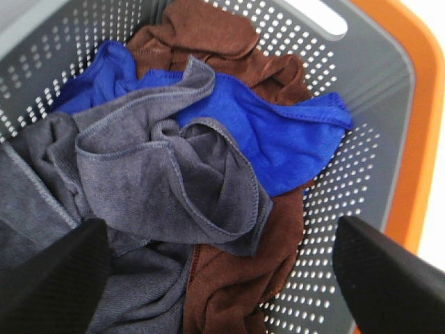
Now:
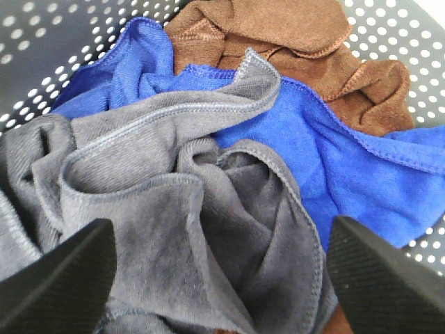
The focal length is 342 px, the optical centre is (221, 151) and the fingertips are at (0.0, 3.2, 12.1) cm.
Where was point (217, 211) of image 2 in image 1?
[185, 164]
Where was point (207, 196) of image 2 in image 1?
[176, 155]
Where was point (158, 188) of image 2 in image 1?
[142, 152]
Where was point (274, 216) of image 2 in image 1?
[224, 165]
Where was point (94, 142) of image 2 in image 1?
[93, 125]
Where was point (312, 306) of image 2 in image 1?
[254, 212]
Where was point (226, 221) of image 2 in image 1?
[191, 170]
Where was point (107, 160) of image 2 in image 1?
[103, 137]
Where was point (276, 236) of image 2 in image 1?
[226, 176]
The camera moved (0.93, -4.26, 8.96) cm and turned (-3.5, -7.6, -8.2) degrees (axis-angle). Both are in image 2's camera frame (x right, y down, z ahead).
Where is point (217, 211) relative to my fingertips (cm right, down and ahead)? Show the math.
Same point in image 1: (185, 164)
Lens distortion: small
With the camera's turn undone = (185, 164) rotated by (3.5, 7.6, 8.2) degrees = (230, 141)
Shift in y = 141 − 211 = -70 px
Pixels from centre = 141 − 151 = -10 px
Depth = (focal length × move down − pixels from centre × move ahead) / shift = (342 × (-4.26) − (-10) × 8.96) / (-70) = (-1456.92 − (-89.6)) / (-70) = -1367.32 / (-70) = 19.5 cm
Right of the camera = (x − centre x) × depth / focal length = (217 − 221) × 19.5 / 342 = -0.2 cm
Down from the camera = (y − centre y) × depth / focal length = (211 − 151) × 19.5 / 342 = 3.4 cm
Offset = (right, down, depth) − fingertips = (-0.2, 3.4, 19.5) − (0.0, 3.2, 12.1) = (-0.2, 0.2, 7.4) cm
If I closed now, would that point be between the fingertips? no
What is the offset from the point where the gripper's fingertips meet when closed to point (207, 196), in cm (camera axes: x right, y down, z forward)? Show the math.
Same point in image 1: (176, 155)
Lens distortion: small
With the camera's turn undone = (176, 155) rotated by (3.5, 7.6, 8.2) degrees = (223, 131)
Shift in y = 131 − 196 = -65 px
Pixels from centre = 131 − 151 = -20 px
Depth = (focal length × move down − pixels from centre × move ahead) / shift = (342 × (-4.26) − (-20) × 8.96) / (-65) = (-1456.92 − (-179.2)) / (-65) = -1277.72 / (-65) = 19.7 cm
Right of the camera = (x − centre x) × depth / focal length = (207 − 221) × 19.7 / 342 = -0.8 cm
Down from the camera = (y − centre y) × depth / focal length = (196 − 151) × 19.7 / 342 = 2.6 cm
Offset = (right, down, depth) − fingertips = (-0.8, 2.6, 19.7) − (0.0, 3.2, 12.1) = (-0.8, -0.6, 7.6) cm
If I closed now, would that point be between the fingertips? no
